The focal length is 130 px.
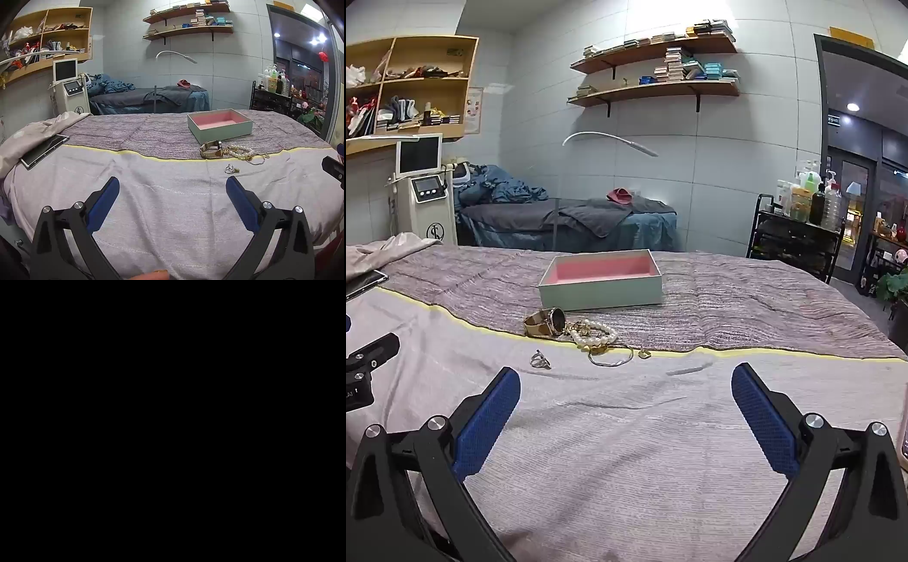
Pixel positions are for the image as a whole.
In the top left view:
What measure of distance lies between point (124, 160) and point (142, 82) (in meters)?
1.938

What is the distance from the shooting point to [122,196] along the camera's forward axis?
213 mm

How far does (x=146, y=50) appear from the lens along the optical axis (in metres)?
1.682

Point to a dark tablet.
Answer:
(44, 151)

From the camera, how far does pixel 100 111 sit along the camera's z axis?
1.551 metres

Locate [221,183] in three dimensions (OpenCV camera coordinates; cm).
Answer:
(9.7, 8.6, 23.3)

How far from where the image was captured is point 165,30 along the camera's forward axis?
4.569 ft

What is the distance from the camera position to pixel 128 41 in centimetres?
174.5

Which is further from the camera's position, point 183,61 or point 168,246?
point 183,61

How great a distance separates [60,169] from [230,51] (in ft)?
5.616

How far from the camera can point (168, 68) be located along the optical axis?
165.0cm

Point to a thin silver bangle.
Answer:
(257, 160)

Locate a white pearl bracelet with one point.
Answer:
(240,152)

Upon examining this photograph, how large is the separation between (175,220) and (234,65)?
1585 mm

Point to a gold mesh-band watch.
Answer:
(209, 150)

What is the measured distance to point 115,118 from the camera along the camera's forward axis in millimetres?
639

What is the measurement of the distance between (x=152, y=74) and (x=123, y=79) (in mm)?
677

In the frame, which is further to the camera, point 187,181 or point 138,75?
point 138,75

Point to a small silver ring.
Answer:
(229, 168)

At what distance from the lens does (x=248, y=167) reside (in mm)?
261

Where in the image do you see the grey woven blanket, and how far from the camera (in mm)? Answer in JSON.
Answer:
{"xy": [139, 133], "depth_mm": 465}

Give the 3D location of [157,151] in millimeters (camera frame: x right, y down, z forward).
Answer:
(-39, 35, 363)

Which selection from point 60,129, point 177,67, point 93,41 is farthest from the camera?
point 93,41
